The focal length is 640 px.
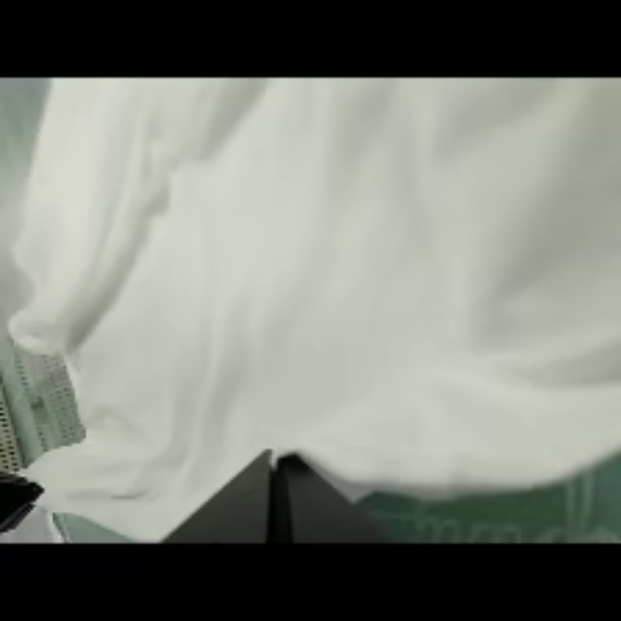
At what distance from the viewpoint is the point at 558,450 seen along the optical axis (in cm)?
19.8

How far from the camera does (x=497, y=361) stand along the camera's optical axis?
0.210 metres

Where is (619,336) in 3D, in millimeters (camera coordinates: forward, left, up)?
(180, -98, 2)

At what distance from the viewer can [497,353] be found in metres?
0.210

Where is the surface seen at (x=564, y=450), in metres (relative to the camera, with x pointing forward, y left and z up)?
(0.197, -0.091, -0.032)

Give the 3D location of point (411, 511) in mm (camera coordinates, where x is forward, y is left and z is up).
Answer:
(260, -58, -68)

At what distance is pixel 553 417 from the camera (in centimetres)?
19.9

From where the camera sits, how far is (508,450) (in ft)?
0.687

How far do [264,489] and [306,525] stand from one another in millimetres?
22

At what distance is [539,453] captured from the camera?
0.203 m

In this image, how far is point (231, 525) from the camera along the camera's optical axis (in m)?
0.139

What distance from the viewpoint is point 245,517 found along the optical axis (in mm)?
144

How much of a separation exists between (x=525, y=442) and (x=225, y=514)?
111 mm

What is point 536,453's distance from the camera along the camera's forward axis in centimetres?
20.4
